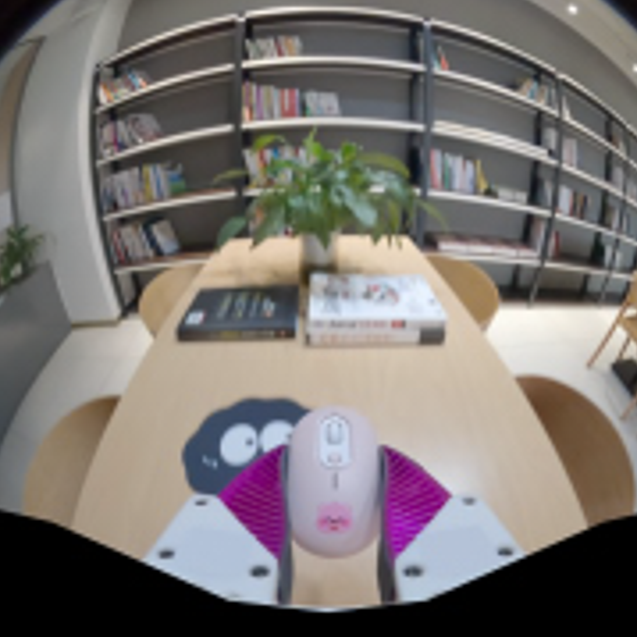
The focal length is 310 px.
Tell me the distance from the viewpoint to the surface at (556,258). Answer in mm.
2140

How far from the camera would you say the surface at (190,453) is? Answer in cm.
37.2

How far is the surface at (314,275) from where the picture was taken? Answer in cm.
72.2

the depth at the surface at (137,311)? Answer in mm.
2256

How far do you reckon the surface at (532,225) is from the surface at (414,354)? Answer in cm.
240.2

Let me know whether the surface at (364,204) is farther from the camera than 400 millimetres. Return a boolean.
True

